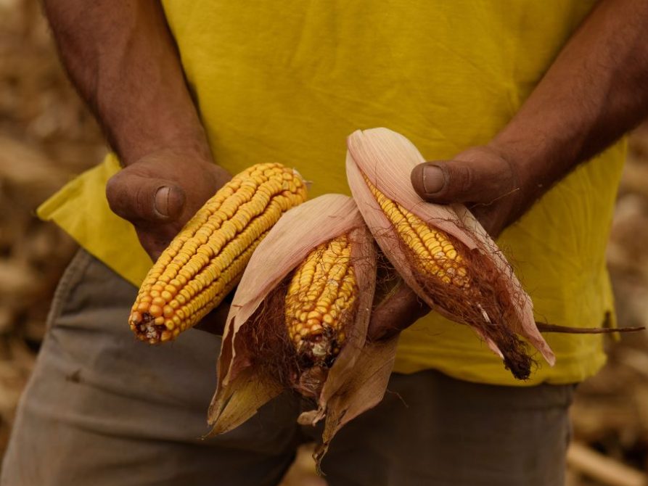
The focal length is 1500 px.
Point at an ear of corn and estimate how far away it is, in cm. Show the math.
Position in the image: (442, 249)
Endpoints: (349, 137), (548, 363)
Span in the image = √((548 − 349)² + (363 − 137)²) = 301 px
Physical span ≈ 20.0 cm
Distance from the camera = focal length × physical span / span in the image = 1500 × 20.0 / 301 = 99.7 cm
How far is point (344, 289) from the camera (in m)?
0.975
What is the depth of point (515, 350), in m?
0.982
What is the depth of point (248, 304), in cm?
99.0
